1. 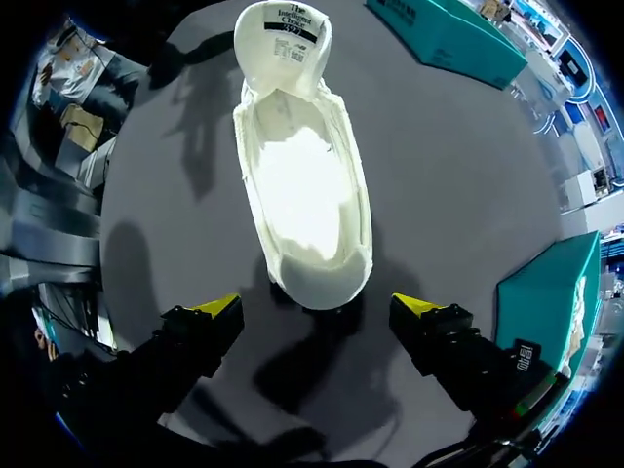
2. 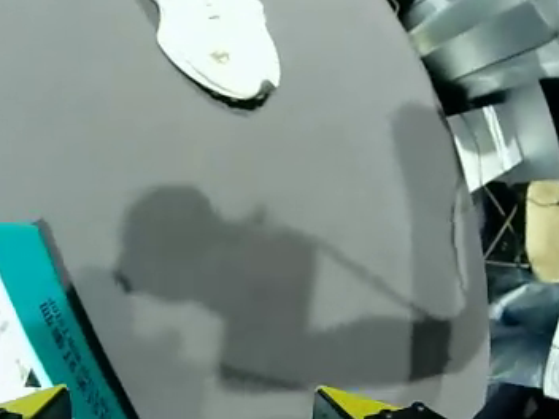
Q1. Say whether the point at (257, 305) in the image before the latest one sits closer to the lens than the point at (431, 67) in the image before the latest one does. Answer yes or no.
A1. Yes

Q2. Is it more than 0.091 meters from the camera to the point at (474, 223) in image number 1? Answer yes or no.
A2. Yes

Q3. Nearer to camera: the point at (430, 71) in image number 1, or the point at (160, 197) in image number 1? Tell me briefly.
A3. I'd say the point at (160, 197) in image number 1.

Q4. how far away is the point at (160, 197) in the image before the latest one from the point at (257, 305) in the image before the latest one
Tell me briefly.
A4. Approximately 0.189 meters.

